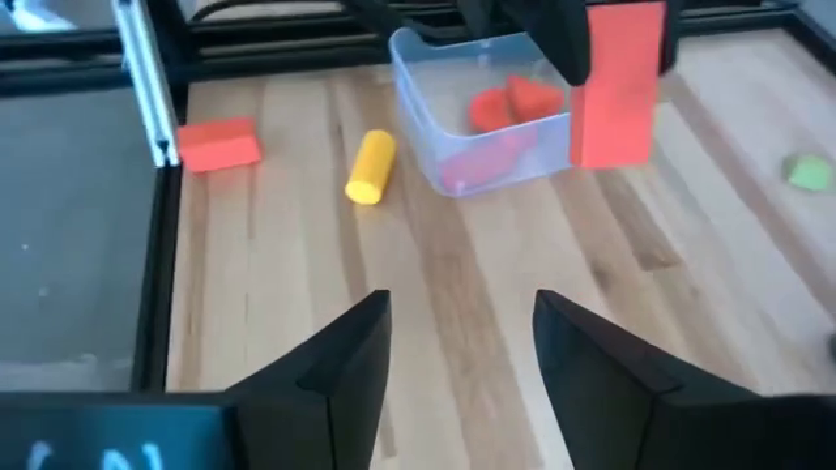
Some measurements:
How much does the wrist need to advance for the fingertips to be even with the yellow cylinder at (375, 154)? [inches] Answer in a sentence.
Along where the gripper points, the separation between its tips and the yellow cylinder at (375, 154) is 10.5 inches.
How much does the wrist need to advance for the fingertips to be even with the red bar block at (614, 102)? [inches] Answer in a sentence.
Along where the gripper points, the separation between its tips and the red bar block at (614, 102) is 2.8 inches.
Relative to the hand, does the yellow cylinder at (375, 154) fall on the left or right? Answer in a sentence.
From the hand's current position, the yellow cylinder at (375, 154) is to the left.
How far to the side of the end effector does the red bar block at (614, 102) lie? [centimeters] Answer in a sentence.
The side offset from the fingertips to the red bar block at (614, 102) works out to 6.2 centimeters to the right.
